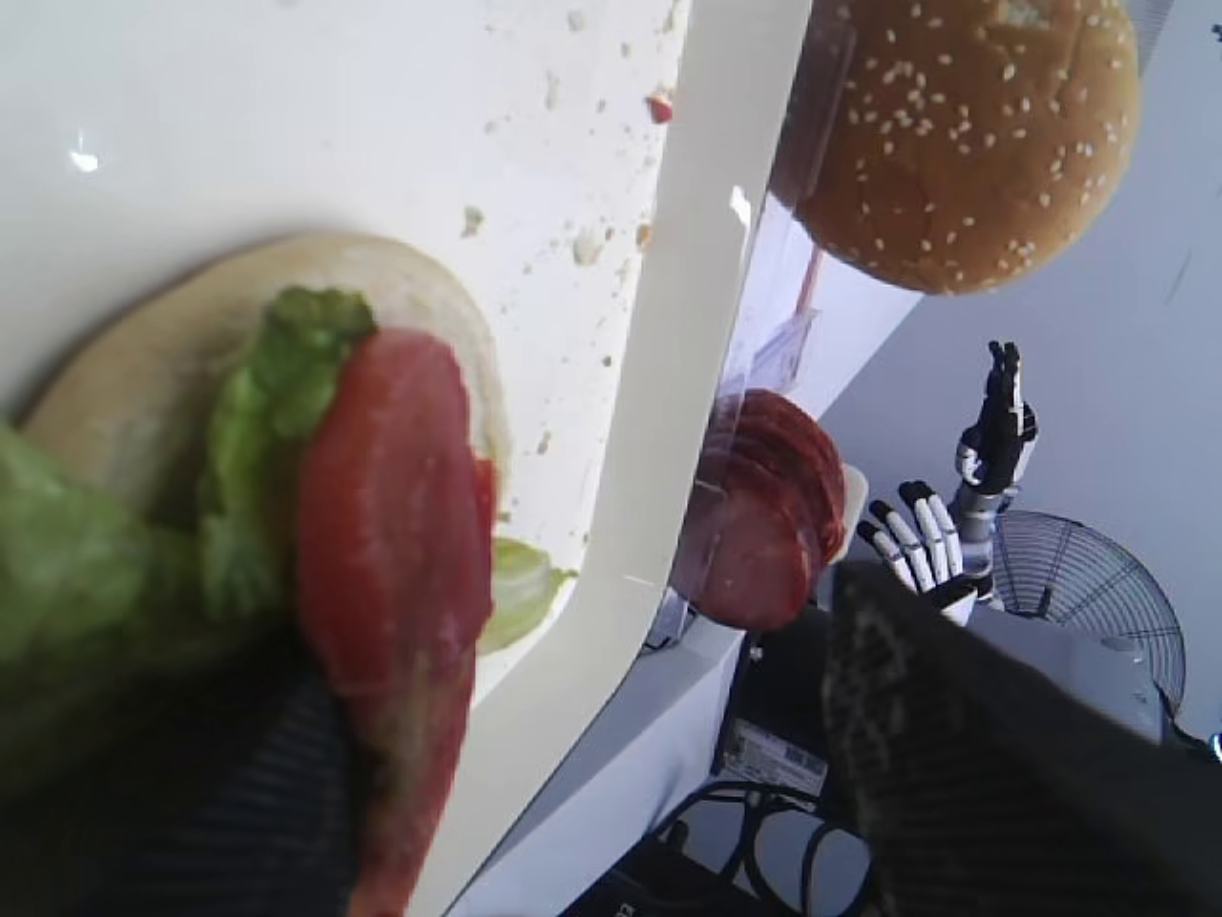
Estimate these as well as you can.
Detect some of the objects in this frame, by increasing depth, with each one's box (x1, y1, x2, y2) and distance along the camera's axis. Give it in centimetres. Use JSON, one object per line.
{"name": "sesame burger bun", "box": [23, 235, 510, 518], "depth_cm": 9.0}
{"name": "green lettuce leaf", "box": [477, 539, 577, 655], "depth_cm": 16.1}
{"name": "white tray", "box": [0, 0, 810, 915], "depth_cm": 18.9}
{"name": "sesame burger bun", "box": [800, 0, 1140, 292], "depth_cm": 20.8}
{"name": "red sliced meat", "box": [672, 453, 813, 630], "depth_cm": 27.4}
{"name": "white tray", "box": [832, 464, 869, 564], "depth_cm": 29.8}
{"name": "white robotic hand", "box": [857, 481, 981, 625], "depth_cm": 86.3}
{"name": "white robotic hand", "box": [955, 340, 1039, 497], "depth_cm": 106.8}
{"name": "black metal fan", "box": [995, 510, 1186, 714], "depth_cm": 174.0}

